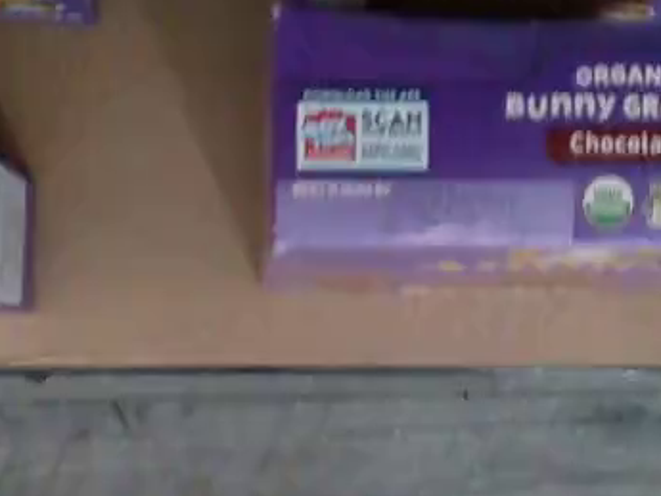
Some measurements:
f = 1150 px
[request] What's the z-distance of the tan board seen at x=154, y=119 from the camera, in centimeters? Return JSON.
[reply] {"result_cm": 41.5}
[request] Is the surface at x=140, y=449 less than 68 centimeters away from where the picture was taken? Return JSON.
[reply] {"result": true}
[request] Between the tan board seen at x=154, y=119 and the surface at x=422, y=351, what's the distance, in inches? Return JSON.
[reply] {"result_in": 5.0}
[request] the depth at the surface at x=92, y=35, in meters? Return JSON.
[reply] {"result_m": 0.415}
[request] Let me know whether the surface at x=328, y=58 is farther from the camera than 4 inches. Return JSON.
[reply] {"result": true}
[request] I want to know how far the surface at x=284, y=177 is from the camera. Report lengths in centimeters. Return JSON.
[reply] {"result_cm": 21.5}
